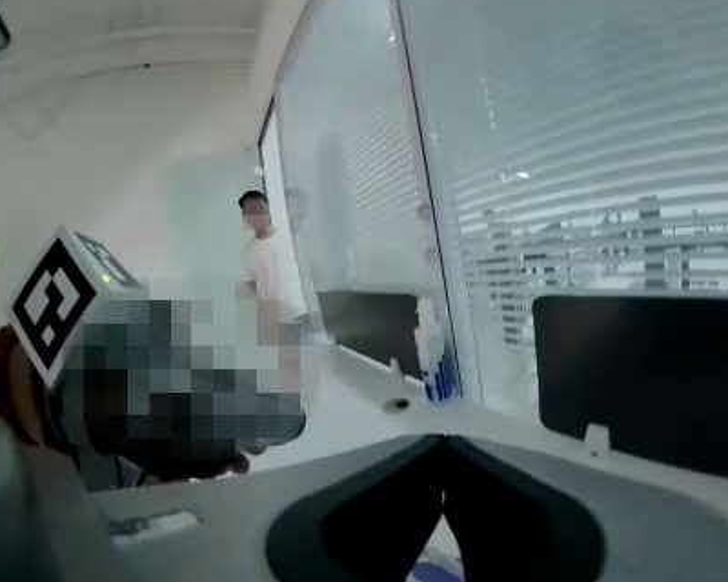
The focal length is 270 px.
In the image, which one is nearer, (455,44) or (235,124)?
(455,44)

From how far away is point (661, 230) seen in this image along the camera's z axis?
0.627ft

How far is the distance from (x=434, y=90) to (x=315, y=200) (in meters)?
0.746

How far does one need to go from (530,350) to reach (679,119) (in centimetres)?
39.7

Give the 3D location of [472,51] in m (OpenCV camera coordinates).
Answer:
(0.158, -0.423, 0.367)

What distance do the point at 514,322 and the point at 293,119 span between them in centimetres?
136.3

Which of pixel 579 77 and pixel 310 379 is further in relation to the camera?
pixel 310 379

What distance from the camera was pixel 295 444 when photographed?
55.3 centimetres

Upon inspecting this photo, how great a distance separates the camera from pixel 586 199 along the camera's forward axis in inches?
10.64

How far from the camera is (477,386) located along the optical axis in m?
0.527

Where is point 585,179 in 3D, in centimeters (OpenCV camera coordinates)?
(27.7, -15.3, 26.6)

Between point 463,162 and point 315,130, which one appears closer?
point 463,162

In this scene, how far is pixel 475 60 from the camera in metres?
0.367

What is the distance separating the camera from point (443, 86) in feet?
1.464

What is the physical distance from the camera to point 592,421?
0.282 meters

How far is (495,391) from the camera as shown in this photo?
0.482 meters

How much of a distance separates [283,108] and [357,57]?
88.2 centimetres
